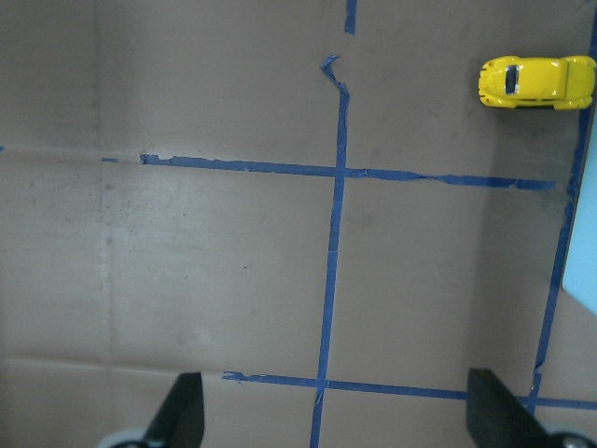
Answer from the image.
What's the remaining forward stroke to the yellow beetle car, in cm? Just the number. 24.5
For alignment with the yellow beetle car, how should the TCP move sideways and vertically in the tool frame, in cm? right 18.0, up 16.5
